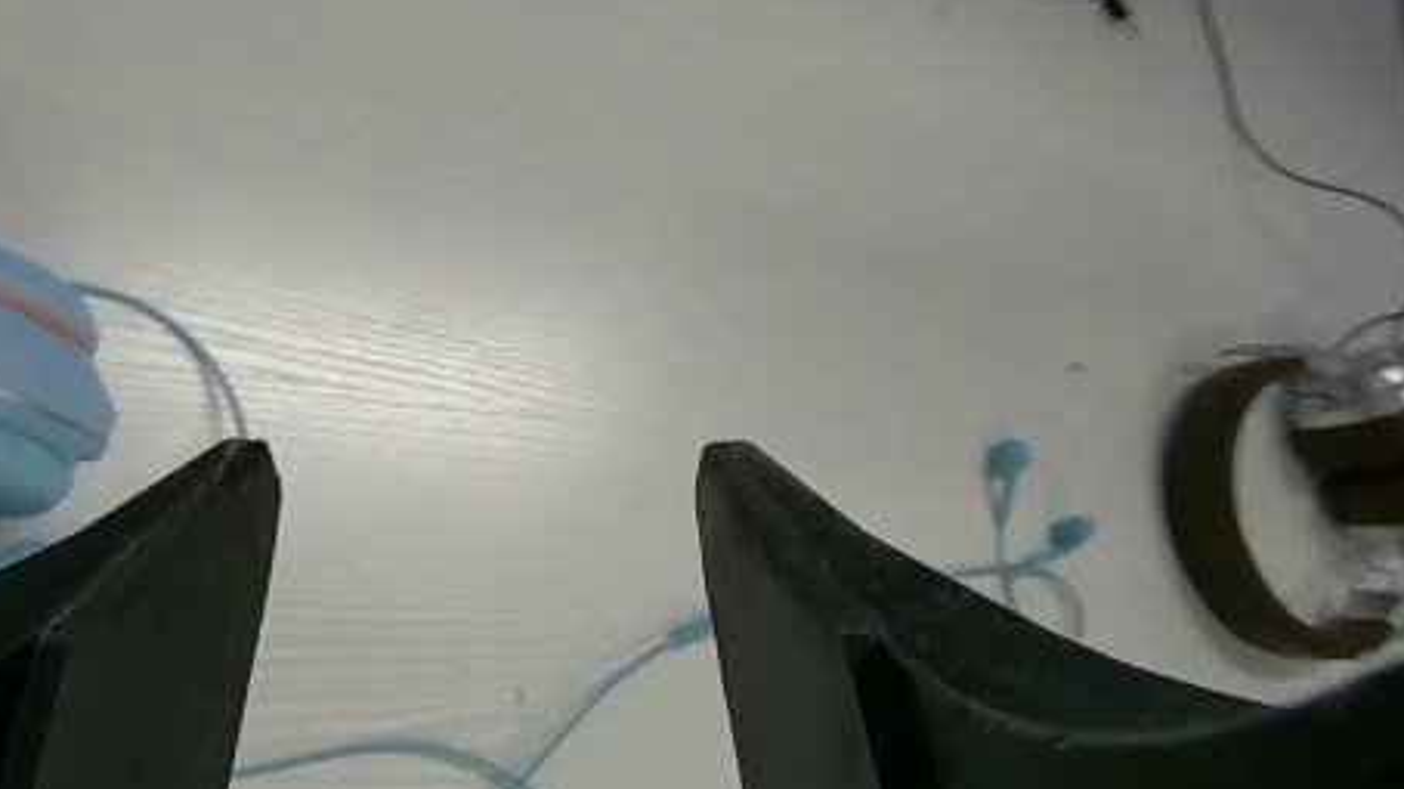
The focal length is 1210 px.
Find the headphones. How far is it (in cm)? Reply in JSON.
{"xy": [1396, 453], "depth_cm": 58.8}
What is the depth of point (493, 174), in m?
0.427
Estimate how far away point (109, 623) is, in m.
0.094
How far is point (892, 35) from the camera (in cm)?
55.0
